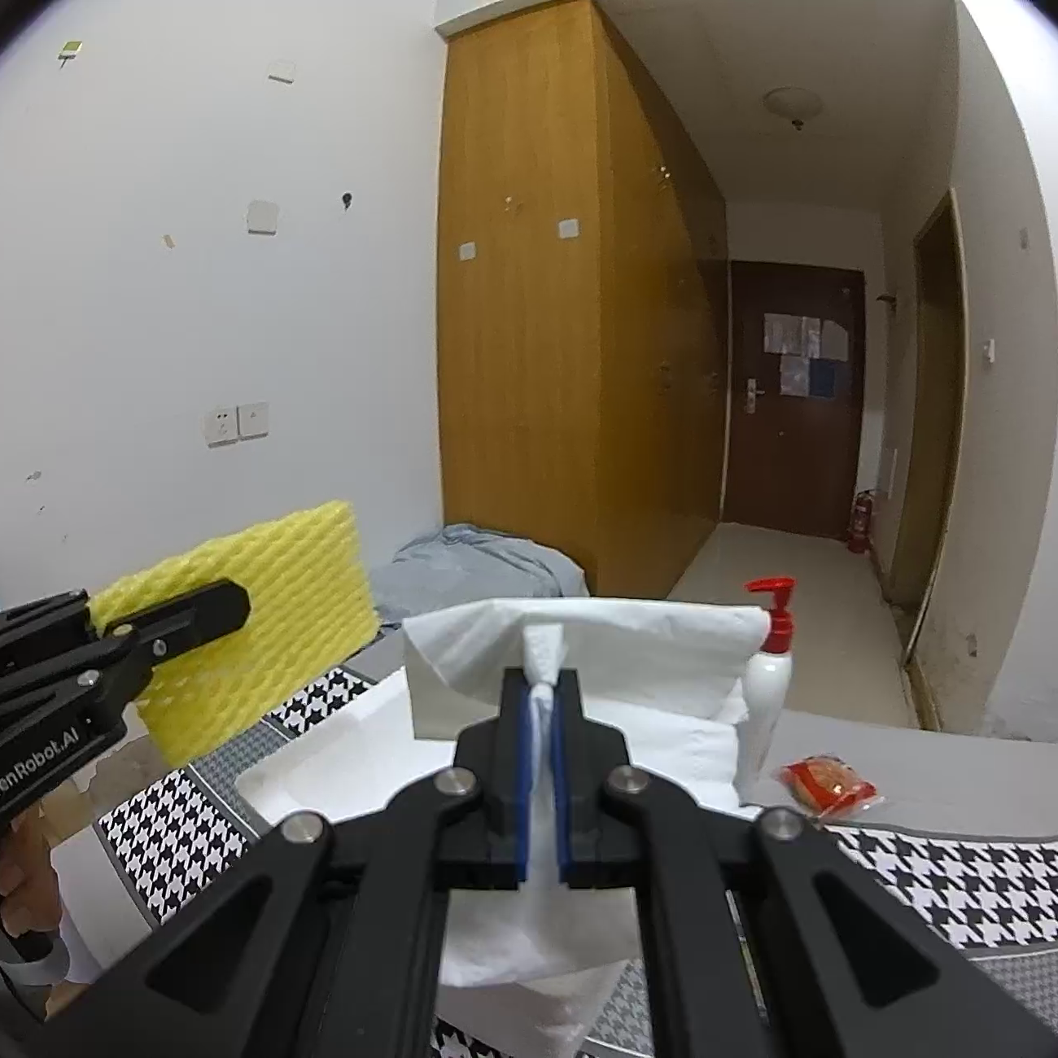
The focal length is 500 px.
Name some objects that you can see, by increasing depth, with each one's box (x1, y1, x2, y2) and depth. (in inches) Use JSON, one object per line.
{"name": "white tray", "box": [236, 669, 455, 825], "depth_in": 8.2}
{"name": "white pump bottle", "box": [736, 577, 795, 803], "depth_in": 12.5}
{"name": "red snack packet", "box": [779, 755, 882, 820], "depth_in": 13.2}
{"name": "wooden wardrobe", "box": [438, 0, 728, 597], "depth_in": 49.2}
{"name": "gray cloth", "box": [369, 524, 588, 627], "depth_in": 58.9}
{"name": "red fire extinguisher", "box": [848, 492, 873, 553], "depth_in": 116.9}
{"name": "brown door", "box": [724, 261, 864, 537], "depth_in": 118.7}

